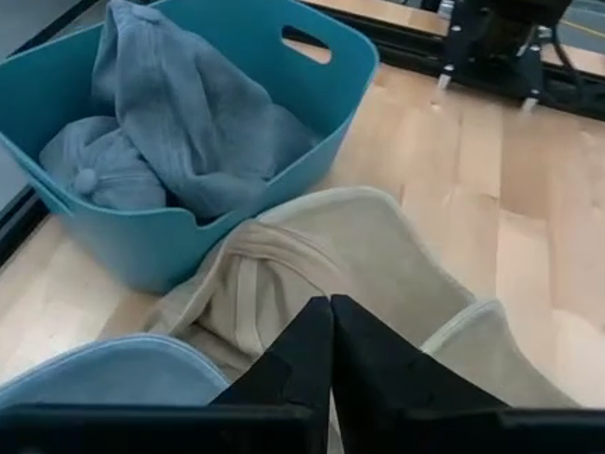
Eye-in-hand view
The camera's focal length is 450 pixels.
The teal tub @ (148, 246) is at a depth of 28 centimeters.
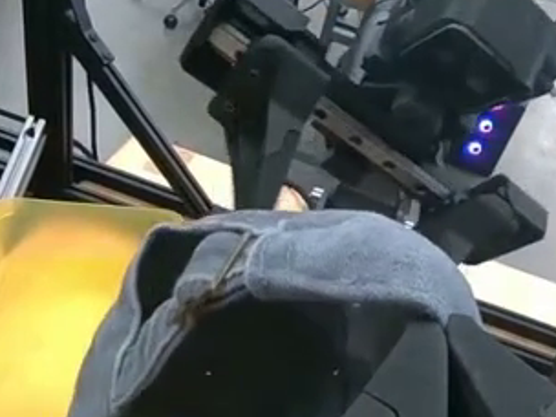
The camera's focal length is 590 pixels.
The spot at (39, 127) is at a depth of 71 centimeters.
